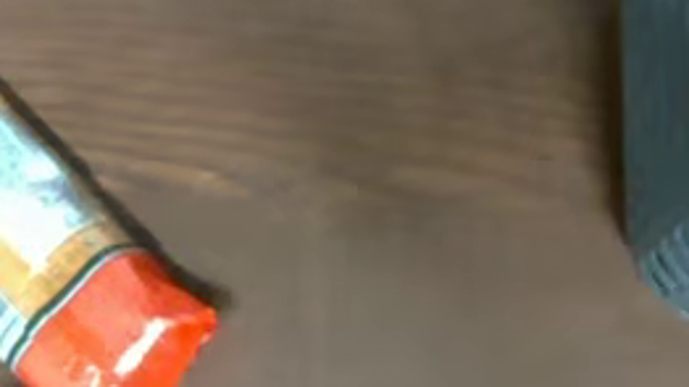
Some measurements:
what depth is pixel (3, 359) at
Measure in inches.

Estimated at 15.2 in.

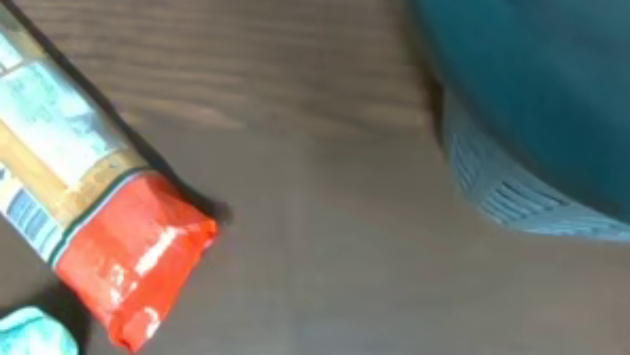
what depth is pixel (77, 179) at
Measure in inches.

Estimated at 15.0 in.

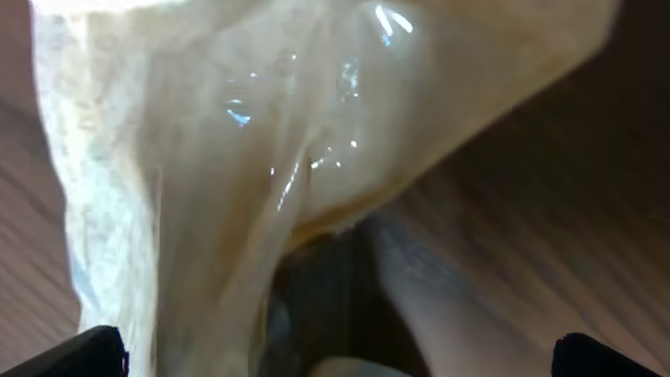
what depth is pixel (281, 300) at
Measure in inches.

Estimated at 5.2 in.

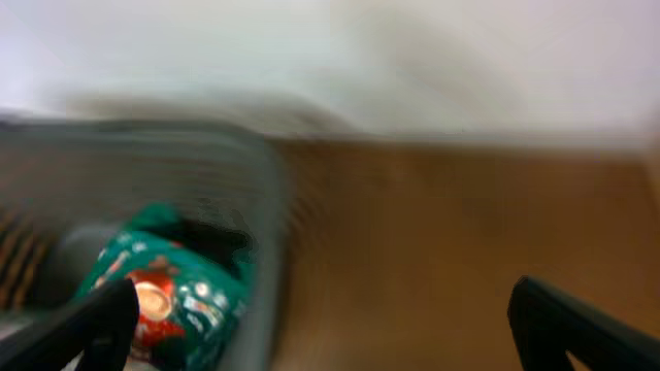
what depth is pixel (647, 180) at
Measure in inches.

Estimated at 21.7 in.

